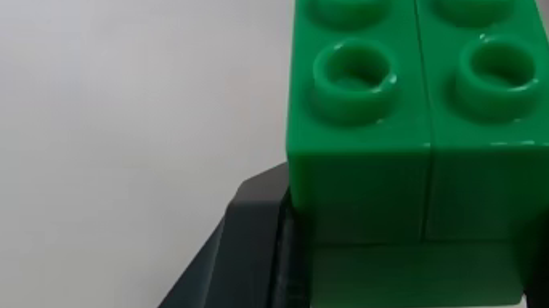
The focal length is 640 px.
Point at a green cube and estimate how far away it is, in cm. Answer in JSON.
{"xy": [358, 135], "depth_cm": 7.3}
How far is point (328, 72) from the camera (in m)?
0.077
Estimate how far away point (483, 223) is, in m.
0.081
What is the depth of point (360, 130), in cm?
7.4
